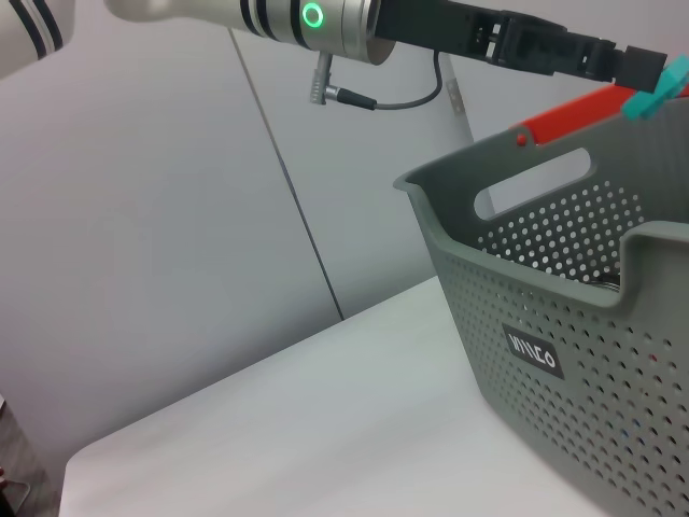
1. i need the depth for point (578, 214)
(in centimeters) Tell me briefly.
Somewhere near 56.3 cm.
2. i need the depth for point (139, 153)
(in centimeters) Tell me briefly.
Somewhere near 79.2 cm.
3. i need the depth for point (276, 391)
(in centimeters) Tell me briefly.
Somewhere near 73.3 cm.
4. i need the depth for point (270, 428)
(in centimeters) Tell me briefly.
Somewhere near 65.8 cm.
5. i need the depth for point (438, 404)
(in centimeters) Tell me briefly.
Somewhere near 57.2 cm.
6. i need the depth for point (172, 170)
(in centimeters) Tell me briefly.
Somewhere near 80.7 cm.
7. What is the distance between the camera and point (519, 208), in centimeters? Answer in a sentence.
The camera is 55.1 cm from point (519, 208).
